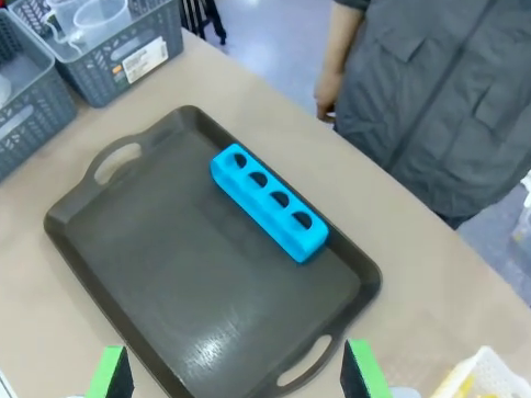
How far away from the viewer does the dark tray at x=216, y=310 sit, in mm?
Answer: roughly 485 mm
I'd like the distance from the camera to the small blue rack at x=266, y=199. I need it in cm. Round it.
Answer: roughly 47 cm
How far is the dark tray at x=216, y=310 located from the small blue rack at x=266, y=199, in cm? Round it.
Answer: roughly 15 cm
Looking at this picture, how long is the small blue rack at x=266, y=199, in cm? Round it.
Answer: roughly 17 cm
